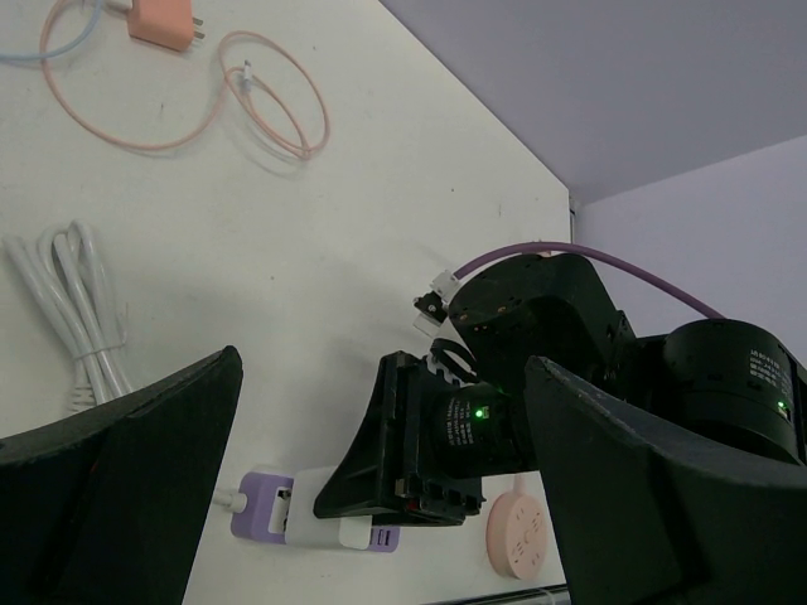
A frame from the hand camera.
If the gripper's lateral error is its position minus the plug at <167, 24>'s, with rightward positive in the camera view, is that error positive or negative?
positive
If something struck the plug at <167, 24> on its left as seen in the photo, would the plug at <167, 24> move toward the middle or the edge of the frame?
the middle
